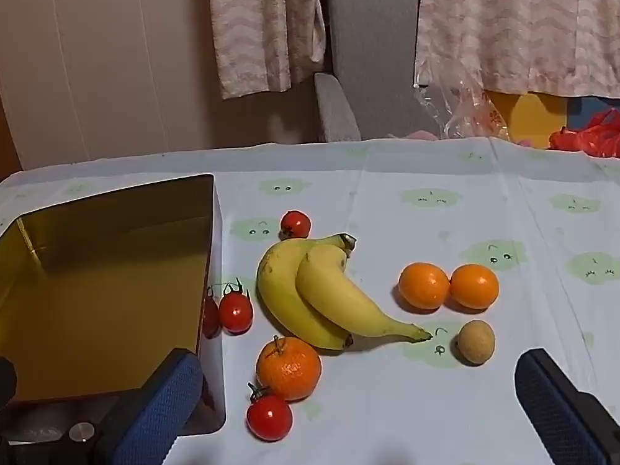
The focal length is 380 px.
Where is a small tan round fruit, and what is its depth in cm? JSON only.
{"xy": [475, 343], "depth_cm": 24.8}
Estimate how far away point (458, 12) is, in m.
0.92
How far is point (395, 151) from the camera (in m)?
0.56
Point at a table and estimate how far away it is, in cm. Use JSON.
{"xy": [511, 446], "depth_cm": 19.8}
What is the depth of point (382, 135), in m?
1.08
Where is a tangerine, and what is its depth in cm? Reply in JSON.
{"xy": [288, 367], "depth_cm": 21.8}
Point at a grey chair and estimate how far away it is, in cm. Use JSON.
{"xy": [372, 46], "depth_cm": 98.7}
